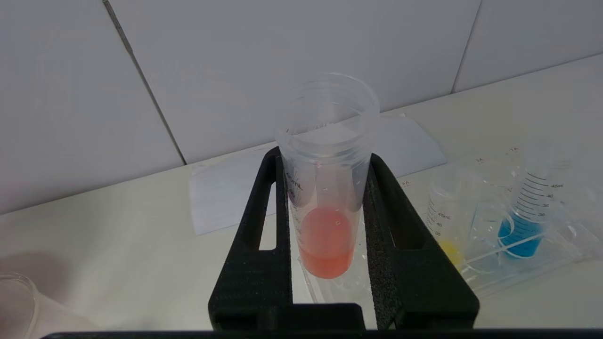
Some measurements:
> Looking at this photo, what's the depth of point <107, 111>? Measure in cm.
32.1 centimetres
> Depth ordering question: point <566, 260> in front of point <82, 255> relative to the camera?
Yes
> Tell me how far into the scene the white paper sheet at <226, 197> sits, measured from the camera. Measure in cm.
35.1 centimetres
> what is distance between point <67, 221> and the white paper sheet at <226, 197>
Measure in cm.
18.6 centimetres
